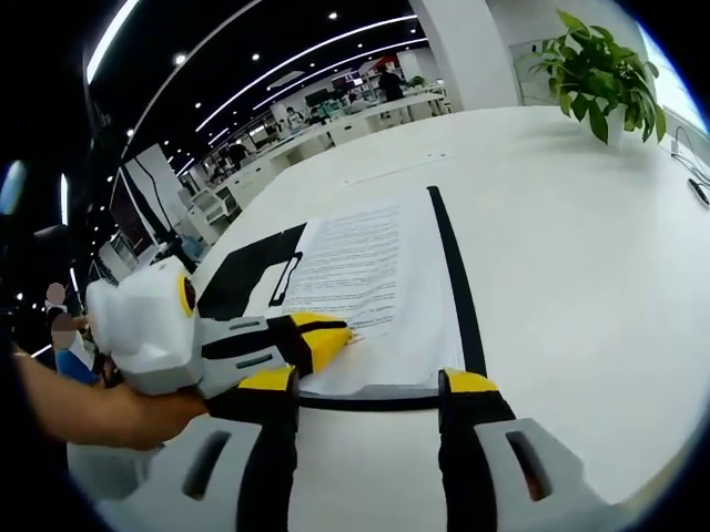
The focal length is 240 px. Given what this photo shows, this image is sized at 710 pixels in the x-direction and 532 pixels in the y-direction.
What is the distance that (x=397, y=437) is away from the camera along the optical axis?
0.426ft

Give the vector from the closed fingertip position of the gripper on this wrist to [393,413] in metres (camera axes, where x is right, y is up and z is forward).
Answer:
(0.017, -0.039, 0.019)

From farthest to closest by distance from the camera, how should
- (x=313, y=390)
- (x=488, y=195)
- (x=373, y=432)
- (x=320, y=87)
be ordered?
(x=320, y=87)
(x=488, y=195)
(x=313, y=390)
(x=373, y=432)

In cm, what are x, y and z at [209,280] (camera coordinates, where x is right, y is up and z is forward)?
(-35.6, -2.0, 45.4)

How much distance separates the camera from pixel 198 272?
54.7cm

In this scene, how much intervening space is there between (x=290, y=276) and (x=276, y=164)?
2.608 meters

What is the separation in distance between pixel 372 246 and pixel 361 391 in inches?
6.72

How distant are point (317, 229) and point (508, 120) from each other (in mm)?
715

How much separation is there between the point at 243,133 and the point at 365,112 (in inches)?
172.96

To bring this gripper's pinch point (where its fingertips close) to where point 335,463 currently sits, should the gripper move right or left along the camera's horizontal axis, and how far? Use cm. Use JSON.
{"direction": "left", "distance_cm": 2.5}

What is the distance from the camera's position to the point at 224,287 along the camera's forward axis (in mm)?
390

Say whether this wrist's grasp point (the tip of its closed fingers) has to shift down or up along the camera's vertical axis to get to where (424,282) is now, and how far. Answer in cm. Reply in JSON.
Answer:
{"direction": "up", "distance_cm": 5.3}

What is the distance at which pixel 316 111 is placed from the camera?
4454mm

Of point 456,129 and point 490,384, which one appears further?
point 456,129

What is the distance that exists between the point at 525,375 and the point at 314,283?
0.232 metres

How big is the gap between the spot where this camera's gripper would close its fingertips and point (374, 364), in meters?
0.041

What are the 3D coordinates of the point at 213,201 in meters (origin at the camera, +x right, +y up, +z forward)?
(-2.072, 0.981, 2.639)

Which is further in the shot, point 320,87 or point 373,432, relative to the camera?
point 320,87

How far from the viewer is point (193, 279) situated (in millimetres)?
518

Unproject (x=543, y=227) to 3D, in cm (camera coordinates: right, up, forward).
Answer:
(20.1, 5.0, 20.4)

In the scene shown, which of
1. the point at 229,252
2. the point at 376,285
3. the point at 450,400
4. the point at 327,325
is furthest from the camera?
the point at 229,252

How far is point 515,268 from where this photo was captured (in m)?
0.188

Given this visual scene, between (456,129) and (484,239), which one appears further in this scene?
(456,129)

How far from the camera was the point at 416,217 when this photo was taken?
0.291 metres

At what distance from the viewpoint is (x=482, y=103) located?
5.968 feet

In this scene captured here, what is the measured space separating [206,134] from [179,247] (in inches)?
242.46

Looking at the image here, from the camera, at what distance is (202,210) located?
8.948 ft
